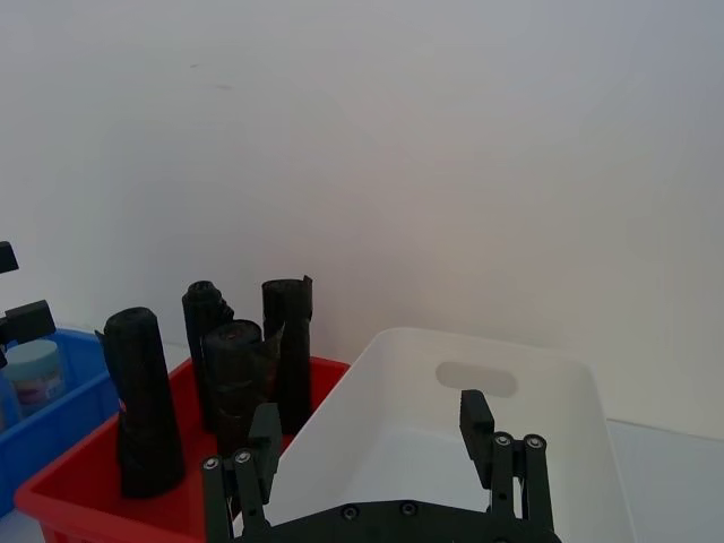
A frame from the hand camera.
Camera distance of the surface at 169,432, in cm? Along the camera's viewing axis, the surface at 169,432 is 38.4 cm out.
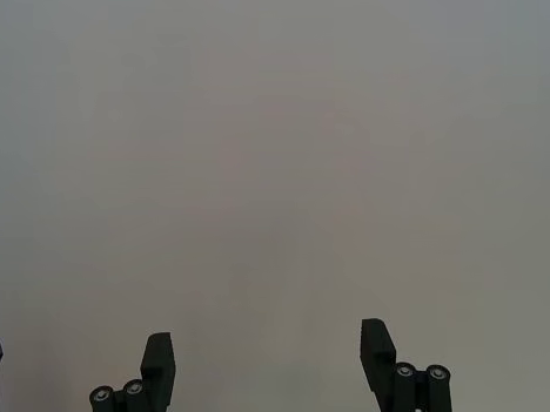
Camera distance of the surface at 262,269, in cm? Along the camera's viewing axis, the surface at 262,269 is 31.2 cm out.
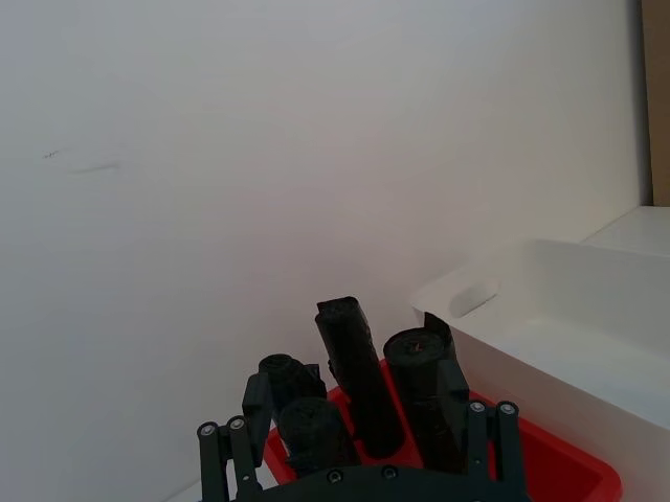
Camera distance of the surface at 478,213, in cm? Along the camera's viewing axis, the surface at 478,213 is 59.9 cm out.
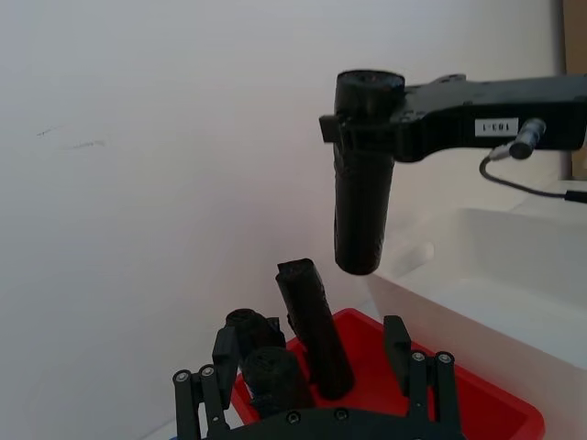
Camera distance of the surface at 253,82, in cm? Along the camera's viewing axis, the surface at 253,82 is 45.2 cm out.
